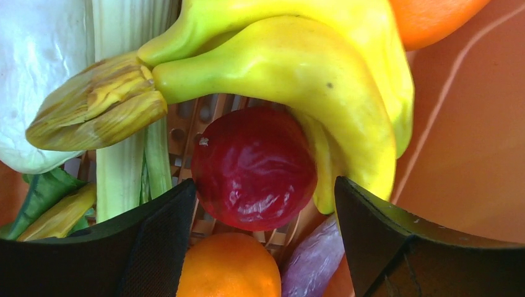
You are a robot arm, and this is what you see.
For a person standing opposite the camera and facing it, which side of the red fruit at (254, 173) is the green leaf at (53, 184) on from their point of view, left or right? right
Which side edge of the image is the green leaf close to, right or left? left
